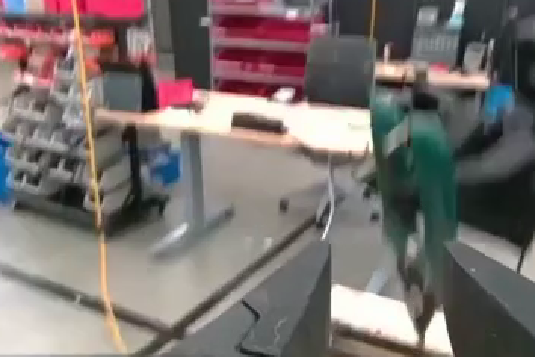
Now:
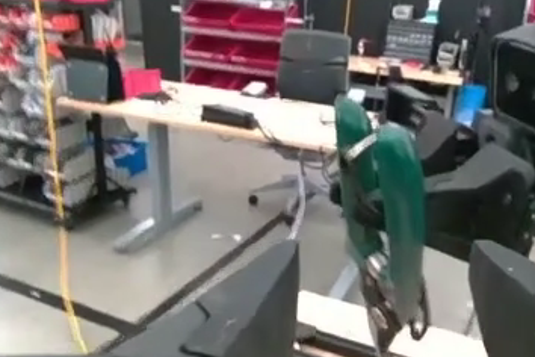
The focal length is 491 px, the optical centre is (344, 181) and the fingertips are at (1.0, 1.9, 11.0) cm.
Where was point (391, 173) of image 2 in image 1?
[424, 158]
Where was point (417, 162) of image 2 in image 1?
[448, 148]
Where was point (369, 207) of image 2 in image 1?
[405, 192]
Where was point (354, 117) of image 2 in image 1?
[387, 108]
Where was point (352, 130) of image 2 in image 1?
[385, 121]
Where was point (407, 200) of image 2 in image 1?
[440, 183]
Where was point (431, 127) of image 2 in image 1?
[459, 118]
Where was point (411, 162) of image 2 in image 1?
[442, 148]
